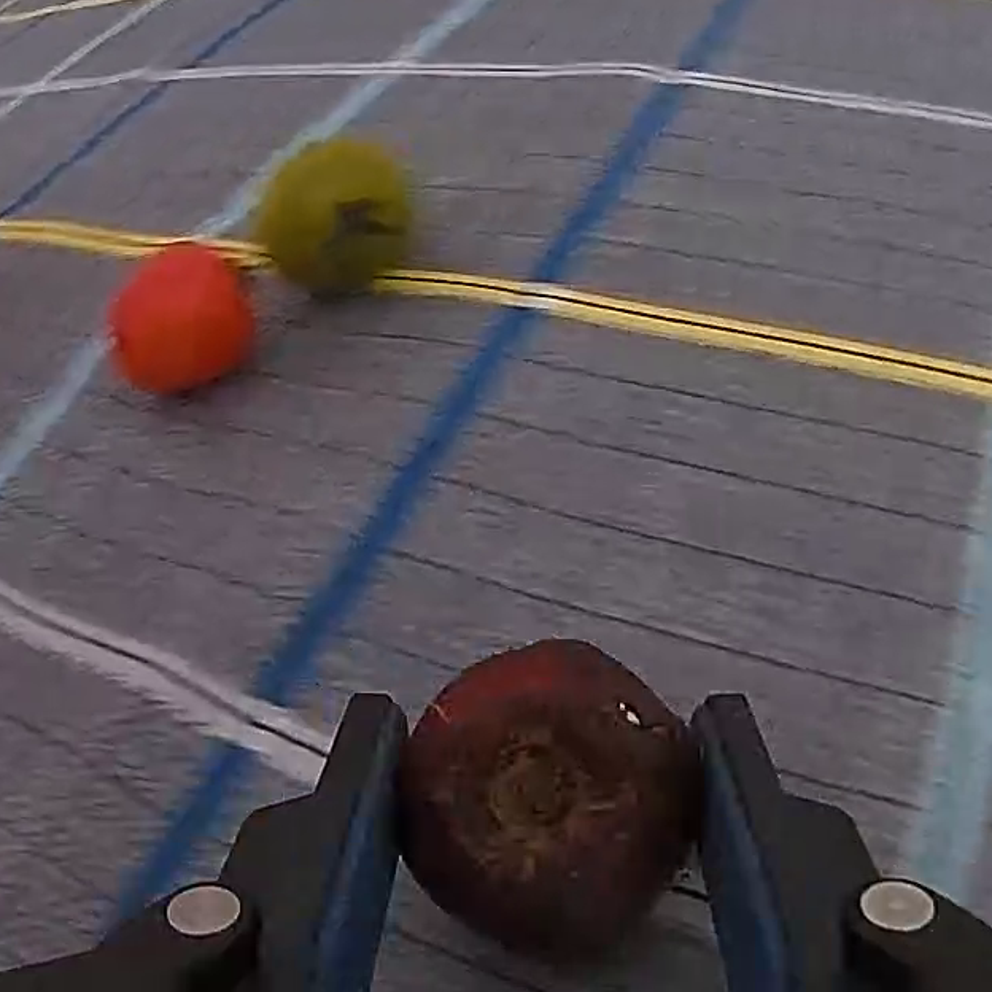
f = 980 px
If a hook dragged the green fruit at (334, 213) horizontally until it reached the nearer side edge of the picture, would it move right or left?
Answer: left
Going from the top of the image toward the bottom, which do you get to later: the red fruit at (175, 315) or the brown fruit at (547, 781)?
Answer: the brown fruit
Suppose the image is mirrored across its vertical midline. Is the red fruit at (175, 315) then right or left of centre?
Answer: right
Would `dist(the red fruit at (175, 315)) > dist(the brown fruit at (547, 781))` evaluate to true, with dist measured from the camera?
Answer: yes
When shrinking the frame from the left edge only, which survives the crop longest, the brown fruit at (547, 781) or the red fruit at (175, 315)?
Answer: the brown fruit
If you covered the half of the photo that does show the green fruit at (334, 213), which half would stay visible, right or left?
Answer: right
